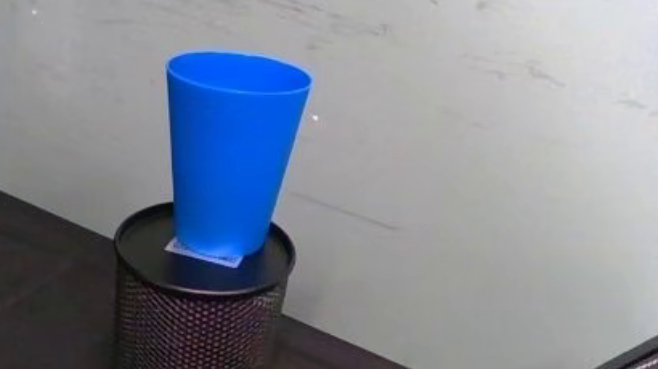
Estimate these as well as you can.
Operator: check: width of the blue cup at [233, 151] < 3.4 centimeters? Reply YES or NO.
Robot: NO
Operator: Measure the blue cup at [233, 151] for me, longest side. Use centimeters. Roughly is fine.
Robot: Looks like 10 centimeters.
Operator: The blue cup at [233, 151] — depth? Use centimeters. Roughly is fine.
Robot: It's about 26 centimeters away.
